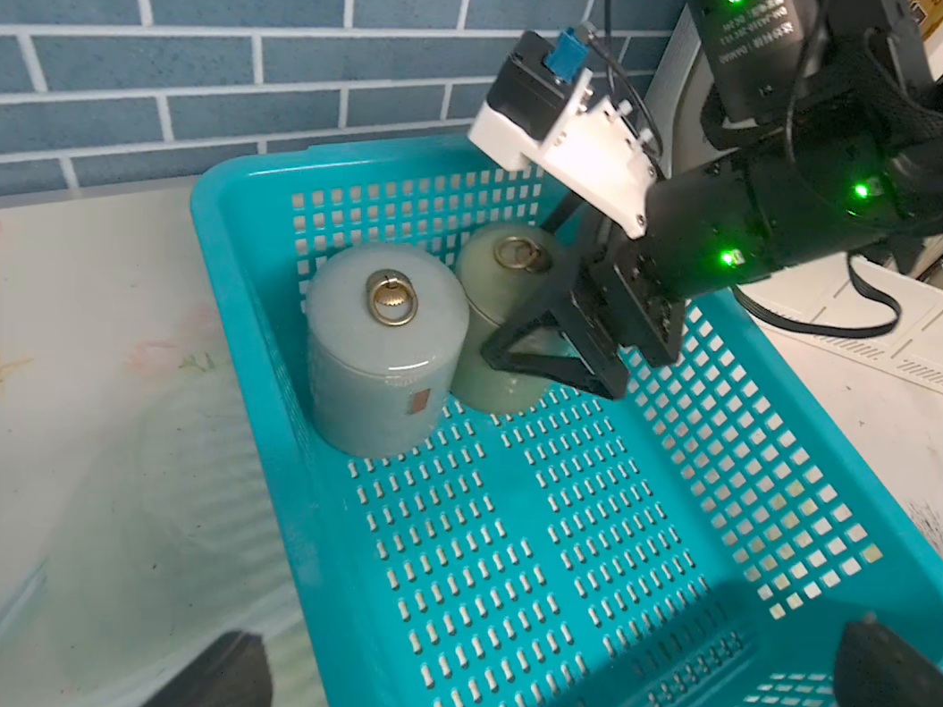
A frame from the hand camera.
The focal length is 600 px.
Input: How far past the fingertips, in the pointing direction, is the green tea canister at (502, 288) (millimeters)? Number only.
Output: 233
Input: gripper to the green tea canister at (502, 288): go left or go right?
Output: left
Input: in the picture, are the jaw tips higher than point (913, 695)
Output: yes
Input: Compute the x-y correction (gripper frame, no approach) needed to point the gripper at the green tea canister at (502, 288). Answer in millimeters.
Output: 27 to the left, 57 down
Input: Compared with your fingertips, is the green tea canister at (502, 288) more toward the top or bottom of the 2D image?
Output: top
